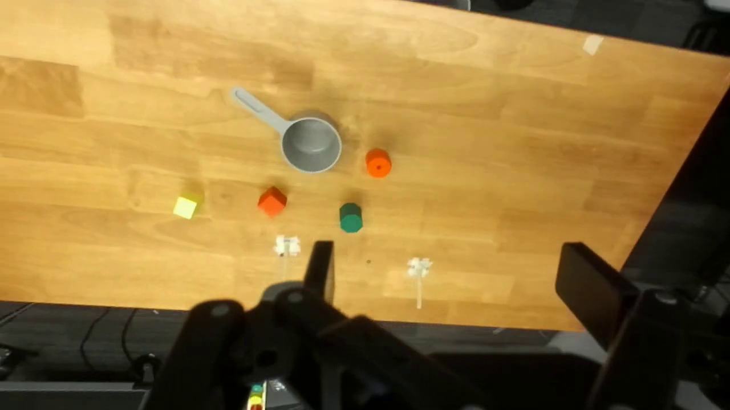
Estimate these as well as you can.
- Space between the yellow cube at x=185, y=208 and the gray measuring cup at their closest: 7 inches
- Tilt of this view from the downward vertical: 31 degrees
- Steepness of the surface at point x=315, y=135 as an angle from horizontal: 2 degrees
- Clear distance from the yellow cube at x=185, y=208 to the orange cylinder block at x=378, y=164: 11 inches
